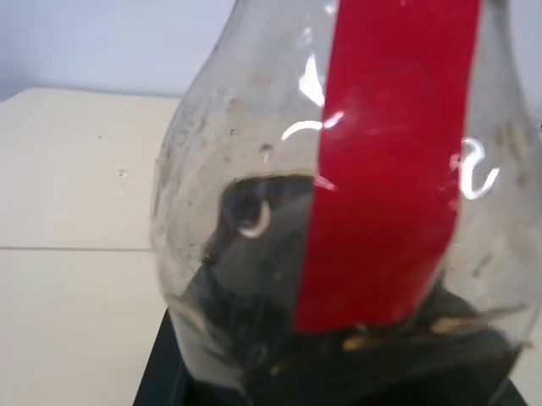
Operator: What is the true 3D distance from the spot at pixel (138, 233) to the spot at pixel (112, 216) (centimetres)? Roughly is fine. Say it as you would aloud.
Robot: Three centimetres
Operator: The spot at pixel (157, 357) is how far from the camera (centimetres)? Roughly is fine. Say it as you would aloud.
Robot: Seven centimetres
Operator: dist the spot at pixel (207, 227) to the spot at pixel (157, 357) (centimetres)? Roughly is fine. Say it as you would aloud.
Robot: Eleven centimetres
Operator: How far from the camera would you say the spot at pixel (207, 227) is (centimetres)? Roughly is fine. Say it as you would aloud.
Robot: Eighteen centimetres
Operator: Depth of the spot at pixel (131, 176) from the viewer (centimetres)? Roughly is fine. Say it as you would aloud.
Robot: Thirty-three centimetres
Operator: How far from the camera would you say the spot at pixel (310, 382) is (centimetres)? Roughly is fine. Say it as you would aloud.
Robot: Six centimetres
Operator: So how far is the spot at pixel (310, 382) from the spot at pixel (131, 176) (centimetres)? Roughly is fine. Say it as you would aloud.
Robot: Thirty centimetres
